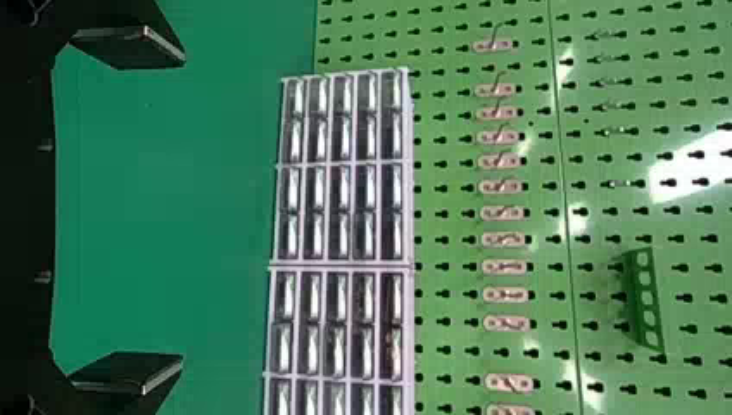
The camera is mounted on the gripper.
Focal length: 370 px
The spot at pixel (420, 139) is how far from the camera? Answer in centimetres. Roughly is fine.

It's about 75 cm away.

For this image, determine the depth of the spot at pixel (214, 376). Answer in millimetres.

The depth is 458 mm.

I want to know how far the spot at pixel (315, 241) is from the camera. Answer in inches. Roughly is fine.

Its depth is about 23 in.

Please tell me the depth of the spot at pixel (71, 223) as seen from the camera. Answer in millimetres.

It's about 289 mm away.

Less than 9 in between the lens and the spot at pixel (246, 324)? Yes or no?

no

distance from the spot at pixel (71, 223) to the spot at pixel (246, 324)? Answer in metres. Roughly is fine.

I get 0.29 m.

